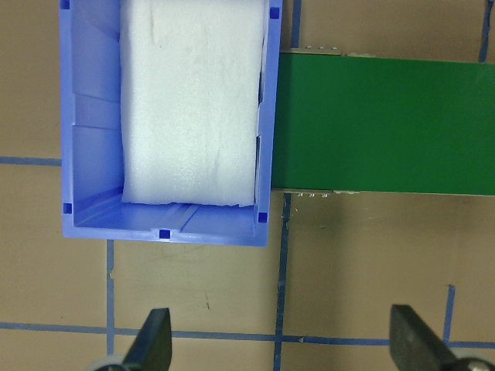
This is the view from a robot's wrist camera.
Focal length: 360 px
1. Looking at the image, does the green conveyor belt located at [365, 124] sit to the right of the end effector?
yes
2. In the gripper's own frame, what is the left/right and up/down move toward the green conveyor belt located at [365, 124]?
4.5 inches to the right / 3.9 inches up
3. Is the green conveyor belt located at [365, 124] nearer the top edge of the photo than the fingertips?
yes
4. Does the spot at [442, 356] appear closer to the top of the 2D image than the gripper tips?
no
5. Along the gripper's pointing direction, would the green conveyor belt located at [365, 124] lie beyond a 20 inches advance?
no
